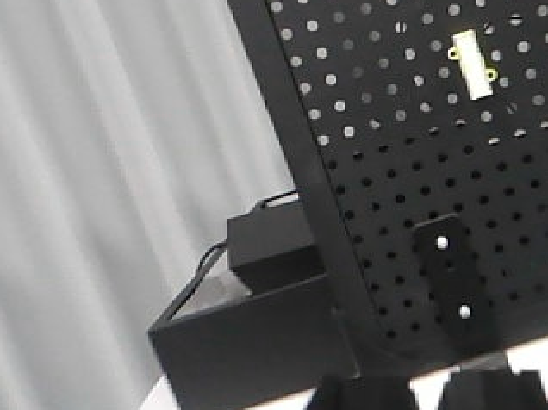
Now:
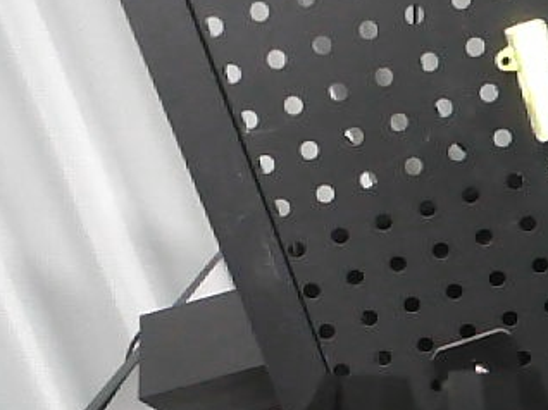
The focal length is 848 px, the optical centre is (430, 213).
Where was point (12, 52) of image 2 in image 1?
[78, 53]
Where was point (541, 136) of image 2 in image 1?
[473, 97]
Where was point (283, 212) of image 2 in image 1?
[324, 143]
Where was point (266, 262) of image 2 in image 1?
[314, 173]
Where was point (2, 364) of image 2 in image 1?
[66, 313]
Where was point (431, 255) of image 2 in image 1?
[411, 169]
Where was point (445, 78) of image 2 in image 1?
[419, 63]
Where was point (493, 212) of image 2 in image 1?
[447, 143]
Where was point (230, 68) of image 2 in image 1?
[294, 58]
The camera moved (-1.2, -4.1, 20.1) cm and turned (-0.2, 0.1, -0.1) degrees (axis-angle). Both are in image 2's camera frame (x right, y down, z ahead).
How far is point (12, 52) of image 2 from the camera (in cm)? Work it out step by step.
Same point in image 1: (78, 53)
Lens distortion: small
Without the rotation = (78, 53) rotated by (0.2, -0.1, 0.1) degrees = (76, 49)
Parallax in x = 76 - 12 = 64 px
Pixels from centre = 76 - 430 = -354 px
Depth = (focal length * move right - pixels from centre * move ahead) / parallax = (848 * (-1.2) - (-354) * 20.1) / 64 = (-1017.6 - (-7115.4)) / 64 = 6097.8 / 64 = 95.3 cm
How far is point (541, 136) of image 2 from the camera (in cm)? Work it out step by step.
Same point in image 1: (473, 97)
Lens distortion: small
Without the rotation = (473, 97) rotated by (0.2, -0.1, 0.1) degrees = (472, 94)
Parallax in x = 472 - 541 = -69 px
Pixels from centre = 472 - 430 = 42 px
Depth = (focal length * move right - pixels from centre * move ahead) / parallax = (848 * (-1.2) - 42 * 20.1) / (-69) = (-1017.6 - 844.2) / (-69) = -1861.8 / (-69) = 27.0 cm
